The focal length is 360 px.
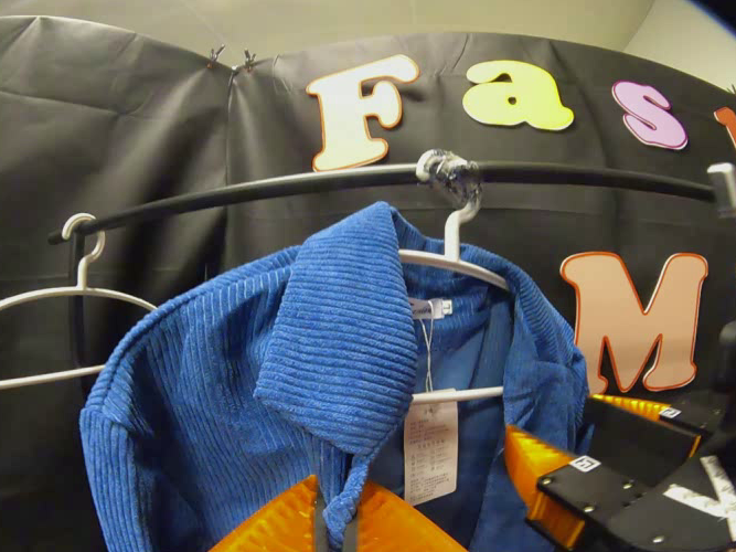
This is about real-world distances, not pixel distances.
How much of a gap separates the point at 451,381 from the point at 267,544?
0.558 feet

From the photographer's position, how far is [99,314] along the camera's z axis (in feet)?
1.376

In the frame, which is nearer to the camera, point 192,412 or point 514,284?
point 192,412

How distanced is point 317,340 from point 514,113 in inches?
25.58

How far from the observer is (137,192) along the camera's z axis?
19.75 inches

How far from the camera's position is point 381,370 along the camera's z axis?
11.7cm

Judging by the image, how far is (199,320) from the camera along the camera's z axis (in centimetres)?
14.0

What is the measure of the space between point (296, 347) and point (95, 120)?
0.634 meters

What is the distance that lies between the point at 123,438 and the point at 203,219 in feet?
2.025

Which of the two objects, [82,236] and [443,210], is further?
[443,210]

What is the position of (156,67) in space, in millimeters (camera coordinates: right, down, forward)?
(-440, -542, 542)

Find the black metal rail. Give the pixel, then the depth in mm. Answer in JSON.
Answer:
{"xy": [294, 186], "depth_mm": 229}

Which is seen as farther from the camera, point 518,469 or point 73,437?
point 73,437

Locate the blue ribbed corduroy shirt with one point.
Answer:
(249, 373)

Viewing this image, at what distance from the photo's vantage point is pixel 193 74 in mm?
646

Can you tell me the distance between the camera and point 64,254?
36.5 centimetres

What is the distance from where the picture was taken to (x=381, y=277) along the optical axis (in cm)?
13.7

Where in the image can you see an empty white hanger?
[18,335]

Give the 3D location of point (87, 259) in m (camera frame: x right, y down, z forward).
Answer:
(-0.269, -0.027, 0.263)

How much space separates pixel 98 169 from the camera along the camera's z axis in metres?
0.429
